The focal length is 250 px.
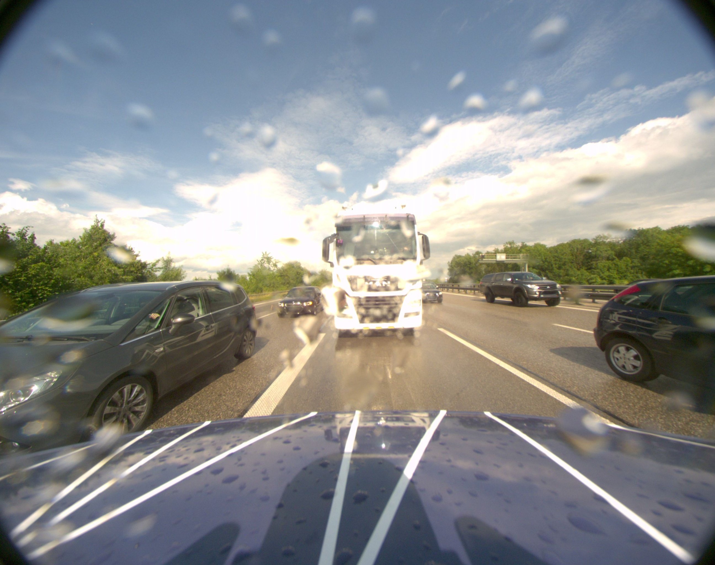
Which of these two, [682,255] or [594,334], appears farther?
[682,255]

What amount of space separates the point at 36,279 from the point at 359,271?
14200 mm

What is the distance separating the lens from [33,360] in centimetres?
240

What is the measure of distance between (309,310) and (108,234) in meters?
16.9

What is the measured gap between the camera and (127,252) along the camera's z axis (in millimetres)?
19225

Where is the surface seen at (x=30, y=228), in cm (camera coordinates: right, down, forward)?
(-1752, -303, 1339)

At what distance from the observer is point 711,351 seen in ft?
8.58

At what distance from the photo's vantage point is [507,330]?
7.77m

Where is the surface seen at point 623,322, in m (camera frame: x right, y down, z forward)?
(3.76, 0.52, 3.57)

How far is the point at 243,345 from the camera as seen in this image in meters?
5.10

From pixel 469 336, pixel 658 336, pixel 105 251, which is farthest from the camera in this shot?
pixel 105 251

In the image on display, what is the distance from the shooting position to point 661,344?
302 cm

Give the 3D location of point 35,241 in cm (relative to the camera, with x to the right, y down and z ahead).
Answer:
(-1757, -237, 1365)

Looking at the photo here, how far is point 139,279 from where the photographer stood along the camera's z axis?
61.5 feet

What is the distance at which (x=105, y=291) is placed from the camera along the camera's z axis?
13811 millimetres

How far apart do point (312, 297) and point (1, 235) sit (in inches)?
513

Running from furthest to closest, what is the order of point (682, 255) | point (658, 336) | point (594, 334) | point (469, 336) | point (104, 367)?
1. point (682, 255)
2. point (469, 336)
3. point (594, 334)
4. point (658, 336)
5. point (104, 367)

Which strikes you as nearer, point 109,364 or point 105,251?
point 109,364

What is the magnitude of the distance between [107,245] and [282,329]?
1577cm

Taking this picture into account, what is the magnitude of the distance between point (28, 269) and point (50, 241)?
13135mm

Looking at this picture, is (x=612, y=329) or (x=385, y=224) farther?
(x=385, y=224)

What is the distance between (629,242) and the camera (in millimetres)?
77525

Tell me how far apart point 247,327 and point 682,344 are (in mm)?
6400
